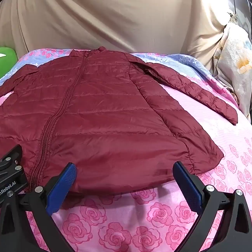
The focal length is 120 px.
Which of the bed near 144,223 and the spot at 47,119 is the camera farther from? the spot at 47,119
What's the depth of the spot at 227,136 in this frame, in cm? roughly 22.7 centimeters
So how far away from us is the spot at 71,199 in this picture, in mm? roughly 105 millimeters
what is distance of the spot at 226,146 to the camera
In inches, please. roughly 7.9 inches
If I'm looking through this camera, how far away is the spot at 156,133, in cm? roughly 18.6 centimeters
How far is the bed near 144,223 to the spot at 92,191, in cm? roughly 6.5 centimeters
